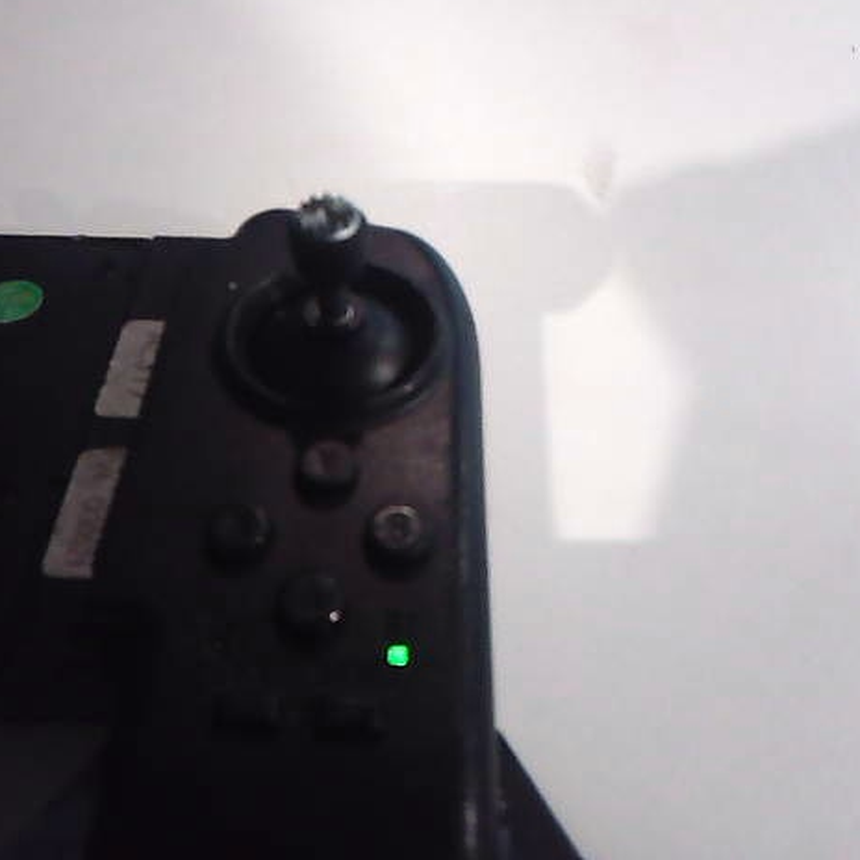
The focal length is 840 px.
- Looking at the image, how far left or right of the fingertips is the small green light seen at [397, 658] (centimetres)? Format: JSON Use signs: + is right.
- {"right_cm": 1.0}
